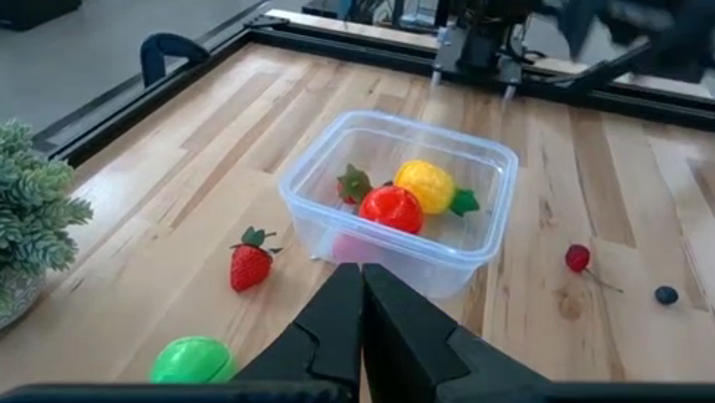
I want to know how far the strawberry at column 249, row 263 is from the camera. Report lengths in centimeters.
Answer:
36.0 centimeters
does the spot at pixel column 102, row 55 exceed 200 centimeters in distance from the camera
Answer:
Yep
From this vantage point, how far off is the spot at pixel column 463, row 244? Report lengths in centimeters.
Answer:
43.5 centimeters
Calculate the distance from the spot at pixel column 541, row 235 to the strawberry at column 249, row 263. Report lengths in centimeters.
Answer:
27.2 centimeters
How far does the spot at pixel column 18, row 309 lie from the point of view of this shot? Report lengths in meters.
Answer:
0.284 meters
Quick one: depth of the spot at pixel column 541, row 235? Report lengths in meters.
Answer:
0.457 meters
